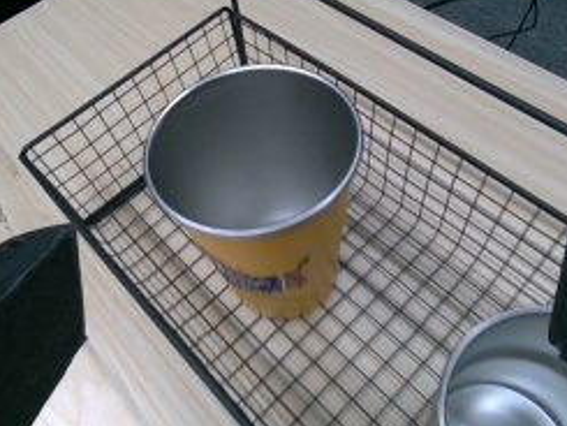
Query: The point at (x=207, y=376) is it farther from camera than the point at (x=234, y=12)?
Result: nope
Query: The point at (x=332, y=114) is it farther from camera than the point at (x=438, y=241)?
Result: nope
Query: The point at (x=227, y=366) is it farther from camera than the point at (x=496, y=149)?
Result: nope
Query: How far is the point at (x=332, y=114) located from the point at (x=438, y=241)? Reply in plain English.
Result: Somewhere around 11 cm.
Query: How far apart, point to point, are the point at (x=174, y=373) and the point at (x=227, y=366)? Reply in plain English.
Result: Roughly 3 cm.
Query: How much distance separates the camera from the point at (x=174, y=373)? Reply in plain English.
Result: Depth: 26 cm.
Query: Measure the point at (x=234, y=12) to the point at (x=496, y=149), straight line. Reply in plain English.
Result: Roughly 18 cm.
